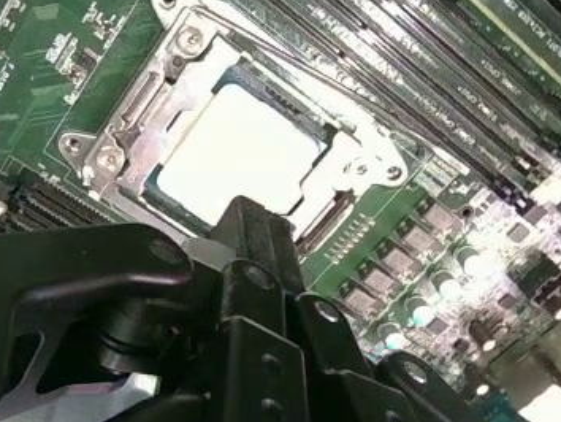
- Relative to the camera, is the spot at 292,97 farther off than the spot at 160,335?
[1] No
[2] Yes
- 2
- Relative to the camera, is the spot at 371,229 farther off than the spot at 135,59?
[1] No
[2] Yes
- 2
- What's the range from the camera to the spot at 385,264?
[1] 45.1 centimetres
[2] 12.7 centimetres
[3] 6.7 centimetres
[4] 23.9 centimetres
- 4
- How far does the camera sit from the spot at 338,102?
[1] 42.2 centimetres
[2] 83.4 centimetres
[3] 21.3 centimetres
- 3
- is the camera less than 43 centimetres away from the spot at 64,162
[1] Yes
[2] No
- 1
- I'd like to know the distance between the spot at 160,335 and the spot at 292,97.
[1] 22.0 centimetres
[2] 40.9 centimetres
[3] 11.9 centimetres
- 3
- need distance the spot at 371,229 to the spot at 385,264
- 1.5 centimetres
